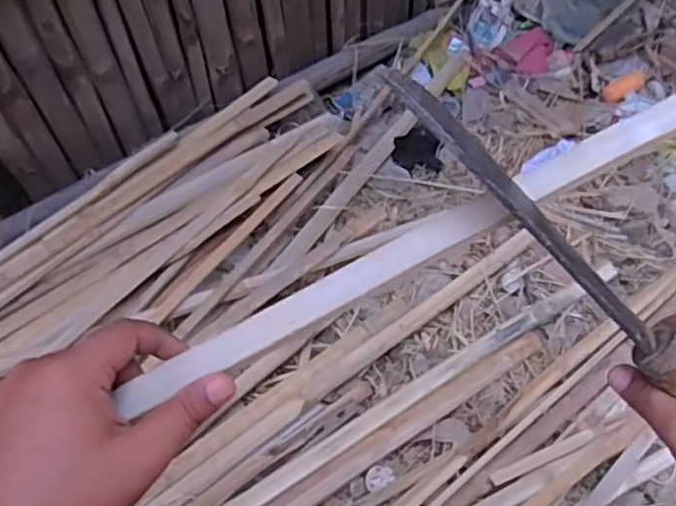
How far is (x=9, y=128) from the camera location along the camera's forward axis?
0.931m

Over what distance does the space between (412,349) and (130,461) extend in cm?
62.2

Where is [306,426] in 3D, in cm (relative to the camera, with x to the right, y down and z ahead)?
(-3.6, 21.8, 82.8)

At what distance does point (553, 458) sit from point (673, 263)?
1.272 feet

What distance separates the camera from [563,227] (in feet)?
3.339

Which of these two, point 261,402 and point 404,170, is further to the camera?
point 404,170

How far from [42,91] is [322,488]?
0.630 metres

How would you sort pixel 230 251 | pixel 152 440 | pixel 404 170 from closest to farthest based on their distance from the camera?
pixel 152 440 → pixel 230 251 → pixel 404 170

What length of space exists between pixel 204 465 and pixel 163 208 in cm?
36.3

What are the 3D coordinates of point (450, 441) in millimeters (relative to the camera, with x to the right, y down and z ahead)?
(148, 245, 839)

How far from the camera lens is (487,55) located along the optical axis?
4.232 ft

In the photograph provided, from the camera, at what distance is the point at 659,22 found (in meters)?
1.349

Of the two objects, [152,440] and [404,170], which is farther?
[404,170]

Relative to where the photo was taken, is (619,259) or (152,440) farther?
(619,259)

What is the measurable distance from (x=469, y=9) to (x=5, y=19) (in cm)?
85.5

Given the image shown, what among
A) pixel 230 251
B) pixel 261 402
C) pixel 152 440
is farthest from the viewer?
pixel 230 251

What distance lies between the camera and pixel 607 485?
0.773 metres

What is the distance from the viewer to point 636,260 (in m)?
0.993

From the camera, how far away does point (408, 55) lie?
1252 mm

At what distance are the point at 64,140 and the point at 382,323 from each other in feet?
1.707

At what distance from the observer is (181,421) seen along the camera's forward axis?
0.354 metres

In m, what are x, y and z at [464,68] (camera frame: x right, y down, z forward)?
(0.244, -0.349, 1.260)

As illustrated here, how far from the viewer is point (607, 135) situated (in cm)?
38.1
